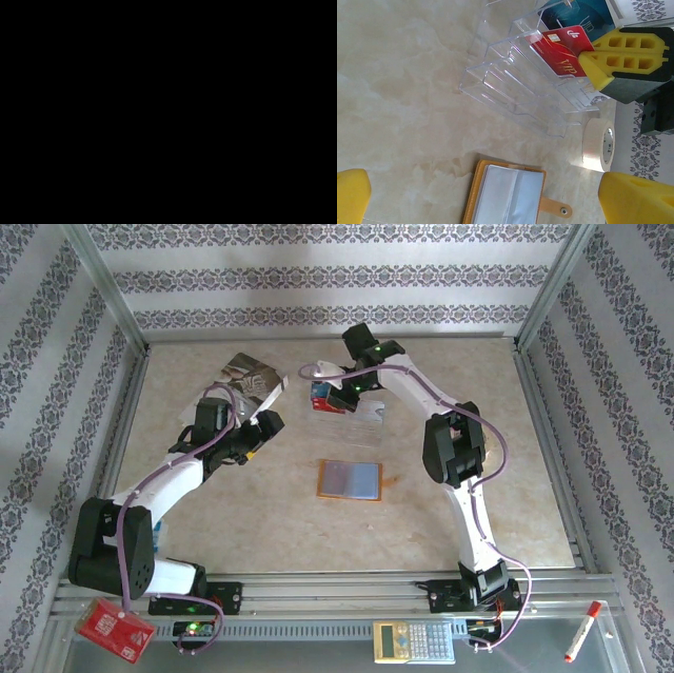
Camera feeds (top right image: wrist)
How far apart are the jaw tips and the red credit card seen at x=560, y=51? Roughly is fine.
168 millimetres

